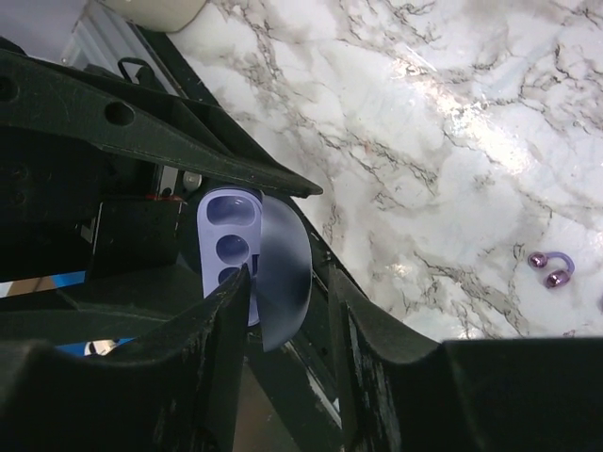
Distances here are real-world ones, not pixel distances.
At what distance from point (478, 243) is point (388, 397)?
0.281 meters

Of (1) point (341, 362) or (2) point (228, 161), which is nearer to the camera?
(1) point (341, 362)

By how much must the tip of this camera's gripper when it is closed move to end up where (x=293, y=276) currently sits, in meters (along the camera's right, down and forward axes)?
(0.002, 0.000, 0.001)

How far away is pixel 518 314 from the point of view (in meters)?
0.284

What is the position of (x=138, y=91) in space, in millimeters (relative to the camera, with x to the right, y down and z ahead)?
(-70, -58, 155)

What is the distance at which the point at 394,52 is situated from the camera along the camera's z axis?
33.6cm

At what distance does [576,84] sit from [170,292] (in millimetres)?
312

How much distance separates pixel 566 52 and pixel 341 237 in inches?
9.02

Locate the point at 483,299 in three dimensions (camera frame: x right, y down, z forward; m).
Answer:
(0.145, 0.058, 0.297)

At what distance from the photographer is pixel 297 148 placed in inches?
15.17

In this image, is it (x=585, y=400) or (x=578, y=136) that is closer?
(x=585, y=400)

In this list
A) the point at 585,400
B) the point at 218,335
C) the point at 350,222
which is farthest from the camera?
the point at 350,222

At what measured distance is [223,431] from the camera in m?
0.097

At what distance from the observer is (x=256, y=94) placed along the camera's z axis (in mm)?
412

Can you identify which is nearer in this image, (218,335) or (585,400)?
(585,400)

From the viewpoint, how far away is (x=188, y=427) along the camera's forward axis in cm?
7.0

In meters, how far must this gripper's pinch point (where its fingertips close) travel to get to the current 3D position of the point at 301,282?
0.007

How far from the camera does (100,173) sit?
15.9 cm

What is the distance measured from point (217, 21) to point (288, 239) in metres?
0.402

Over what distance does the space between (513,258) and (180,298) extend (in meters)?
0.249

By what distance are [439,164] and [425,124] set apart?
0.123 ft

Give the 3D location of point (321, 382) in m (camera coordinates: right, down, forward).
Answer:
(0.018, 0.153, 0.365)

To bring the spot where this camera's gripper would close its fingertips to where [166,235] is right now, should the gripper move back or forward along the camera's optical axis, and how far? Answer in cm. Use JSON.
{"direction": "forward", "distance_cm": 5.1}

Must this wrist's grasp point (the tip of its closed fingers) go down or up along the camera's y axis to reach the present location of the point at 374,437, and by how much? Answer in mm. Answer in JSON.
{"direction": "down", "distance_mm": 19}

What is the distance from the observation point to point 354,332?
0.084 meters

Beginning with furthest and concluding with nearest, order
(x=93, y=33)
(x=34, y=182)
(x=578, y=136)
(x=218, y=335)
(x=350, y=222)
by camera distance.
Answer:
(x=93, y=33) → (x=350, y=222) → (x=578, y=136) → (x=34, y=182) → (x=218, y=335)

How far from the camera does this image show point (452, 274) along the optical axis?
1.014ft
